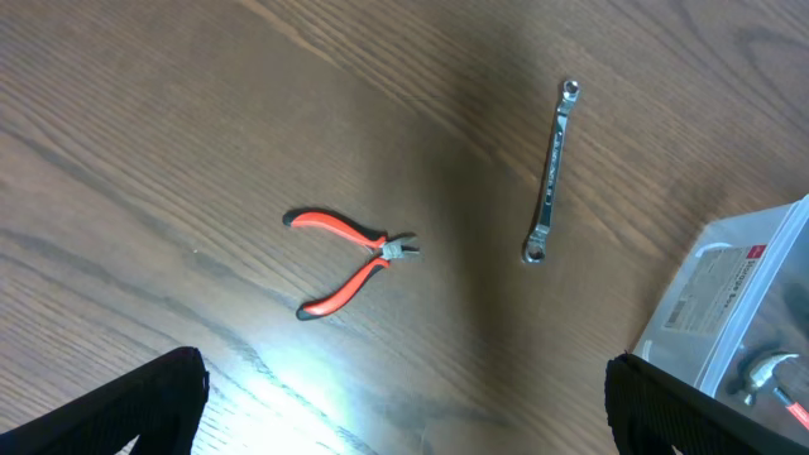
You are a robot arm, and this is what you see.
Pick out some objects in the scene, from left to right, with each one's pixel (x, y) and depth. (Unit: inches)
1. red pliers: [384, 249], 13.0 in
2. silver wrench: [535, 244], 13.8 in
3. clear plastic box: [741, 293], 10.6 in
4. metal tool with red handle: [759, 372], 13.8 in

